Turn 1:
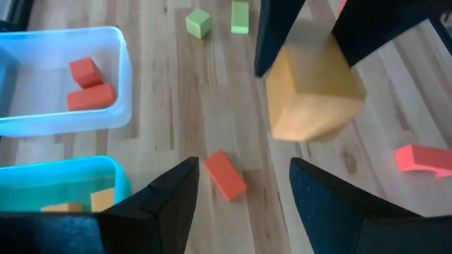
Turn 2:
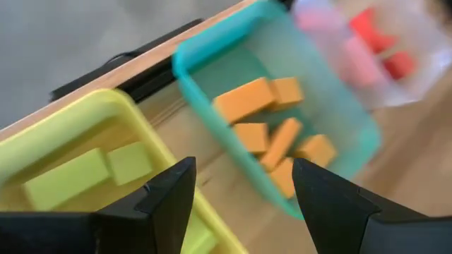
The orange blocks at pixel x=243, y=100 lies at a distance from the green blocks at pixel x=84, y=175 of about 163 millimetres.
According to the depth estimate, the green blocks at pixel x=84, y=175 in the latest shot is 203 millimetres from the camera.
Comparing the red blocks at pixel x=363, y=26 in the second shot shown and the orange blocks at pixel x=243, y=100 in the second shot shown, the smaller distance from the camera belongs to the orange blocks.
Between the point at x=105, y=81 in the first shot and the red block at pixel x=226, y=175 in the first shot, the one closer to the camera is the red block at pixel x=226, y=175 in the first shot.
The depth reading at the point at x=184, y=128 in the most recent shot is 241 millimetres.
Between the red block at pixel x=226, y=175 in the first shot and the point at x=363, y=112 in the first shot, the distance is 235 millimetres.
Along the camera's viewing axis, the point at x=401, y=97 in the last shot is 246 millimetres out.
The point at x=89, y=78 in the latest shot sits 224 millimetres from the camera.
